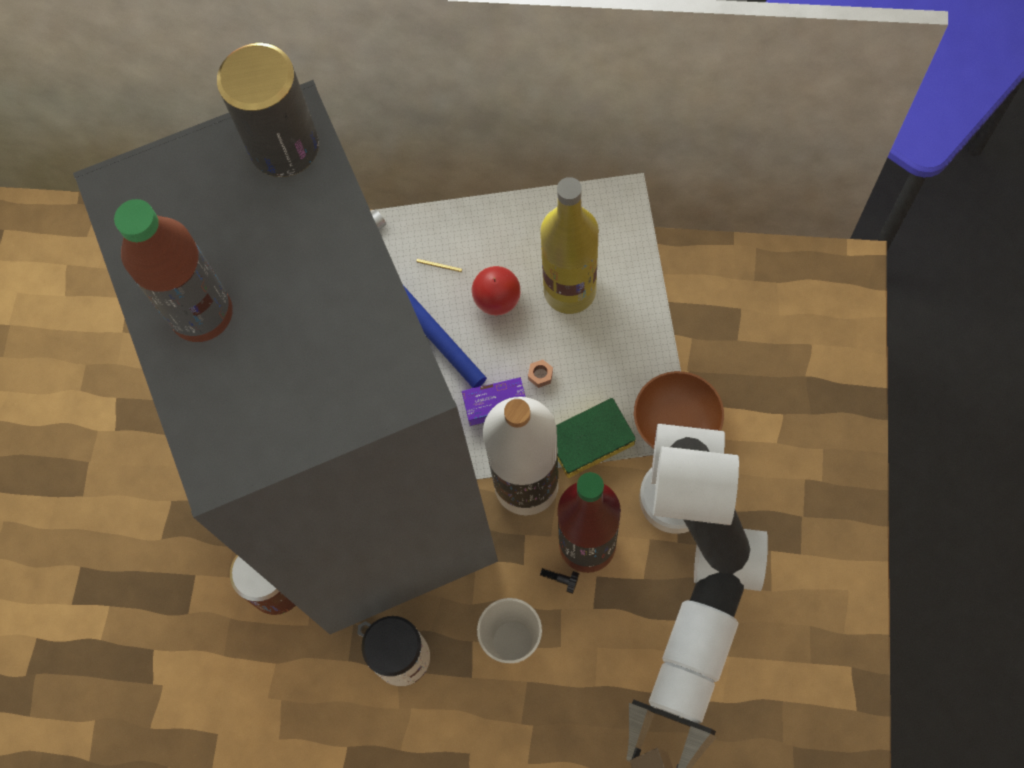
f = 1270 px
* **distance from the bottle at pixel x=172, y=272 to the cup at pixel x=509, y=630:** 3 feet.
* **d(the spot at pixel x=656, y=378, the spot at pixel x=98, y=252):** 3 feet.
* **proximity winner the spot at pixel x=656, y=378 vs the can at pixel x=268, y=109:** The can at pixel x=268, y=109.
